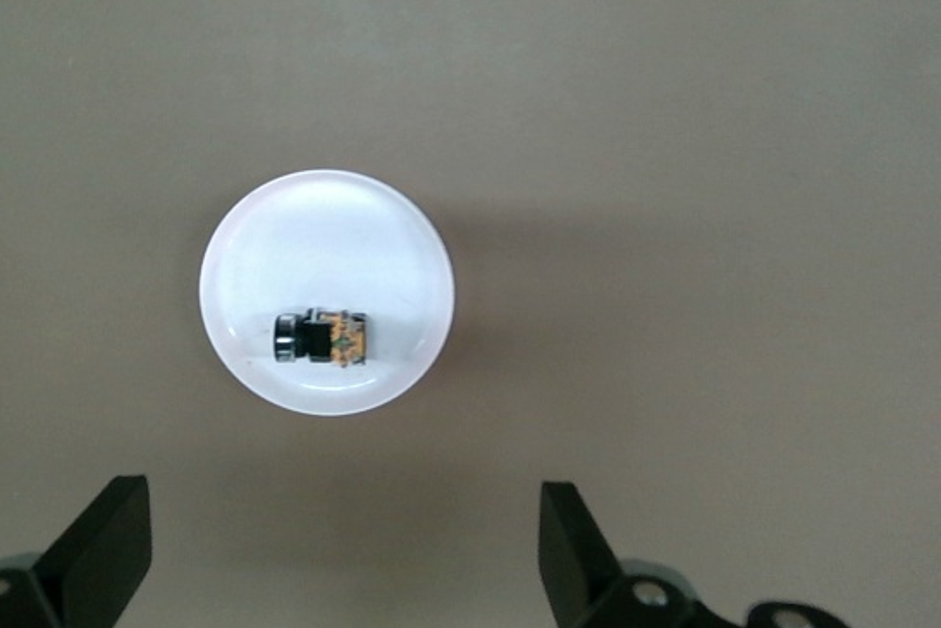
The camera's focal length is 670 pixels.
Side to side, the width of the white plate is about nineteen centimetres.
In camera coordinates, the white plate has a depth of forty-nine centimetres.
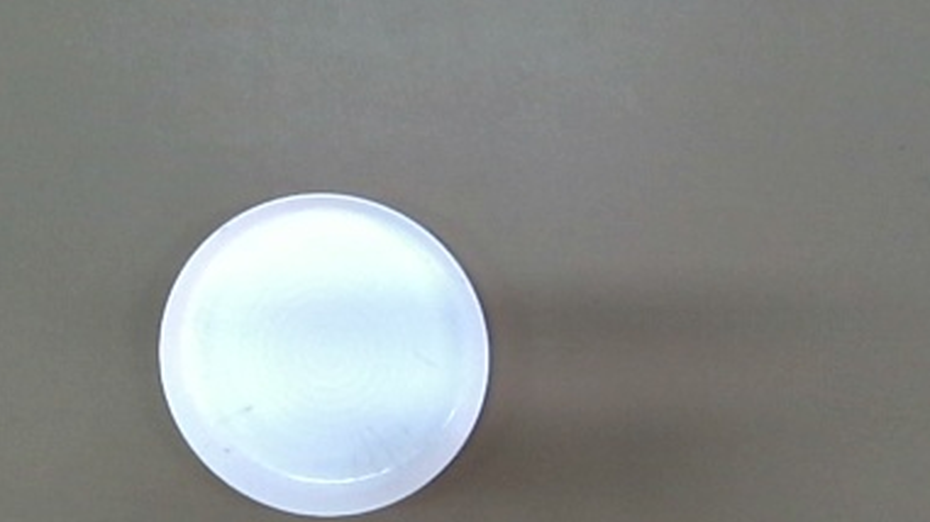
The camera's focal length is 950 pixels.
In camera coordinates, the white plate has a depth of fifty-four centimetres.
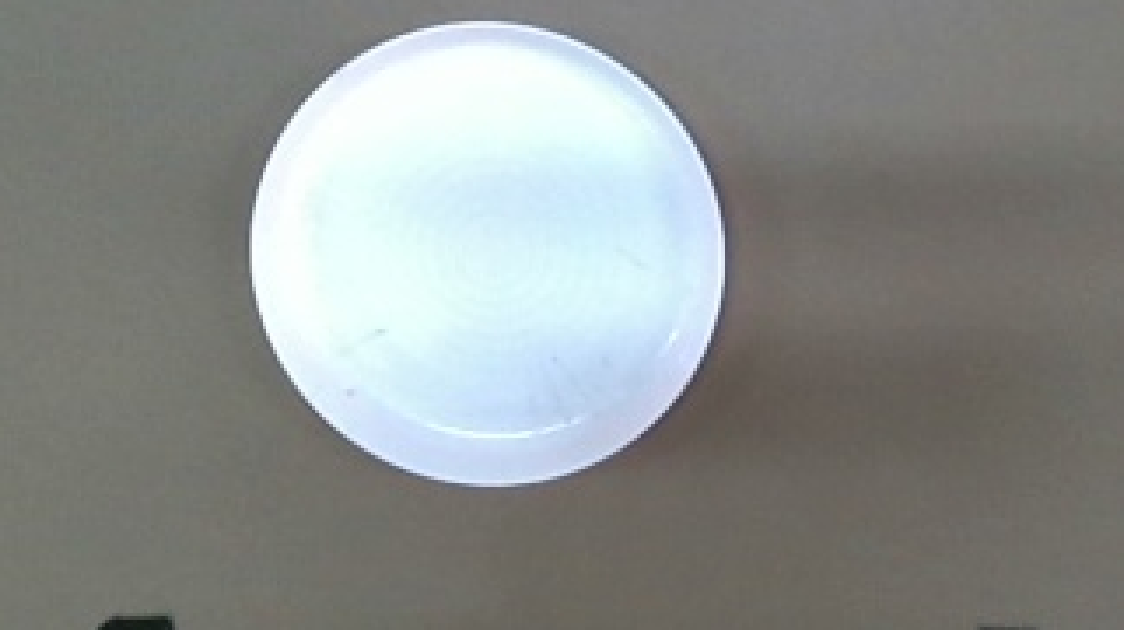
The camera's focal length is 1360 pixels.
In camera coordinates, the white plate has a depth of fifty-four centimetres.
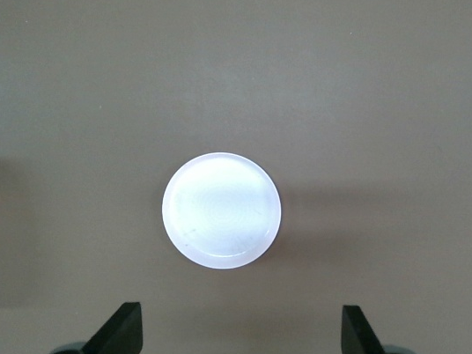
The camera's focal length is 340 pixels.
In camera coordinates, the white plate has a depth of fifty-four centimetres.
